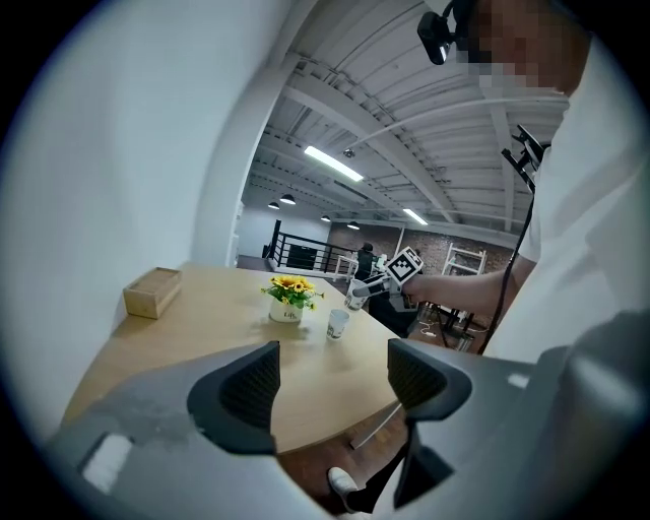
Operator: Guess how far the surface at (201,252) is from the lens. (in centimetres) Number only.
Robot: 104.5
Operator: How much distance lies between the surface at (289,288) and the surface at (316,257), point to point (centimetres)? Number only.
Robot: 434.4
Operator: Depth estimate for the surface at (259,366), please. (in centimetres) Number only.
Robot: 8.0
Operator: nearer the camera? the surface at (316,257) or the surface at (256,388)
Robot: surface at (256,388)
